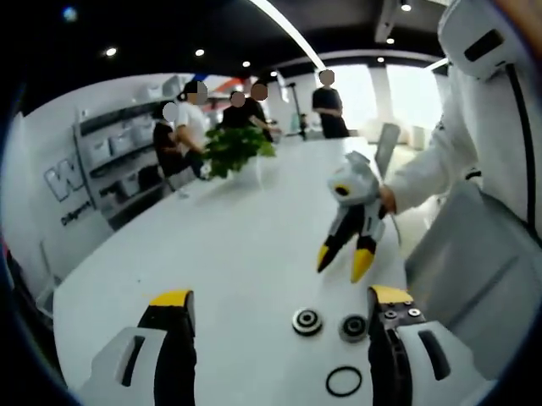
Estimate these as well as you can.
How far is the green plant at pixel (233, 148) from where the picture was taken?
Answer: 720 mm or so.
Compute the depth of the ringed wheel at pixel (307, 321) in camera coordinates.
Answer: It's about 208 mm away.
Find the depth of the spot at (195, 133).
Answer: The depth is 1353 mm.
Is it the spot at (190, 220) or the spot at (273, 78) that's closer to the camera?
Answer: That would be the spot at (190, 220).
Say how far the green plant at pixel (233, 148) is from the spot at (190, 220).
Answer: It comes to 345 mm.
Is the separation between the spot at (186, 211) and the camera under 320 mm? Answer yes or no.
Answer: No
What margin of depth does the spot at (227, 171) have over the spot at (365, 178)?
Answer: The spot at (227, 171) is 532 mm farther back.
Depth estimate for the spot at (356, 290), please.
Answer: I'd say 256 mm.
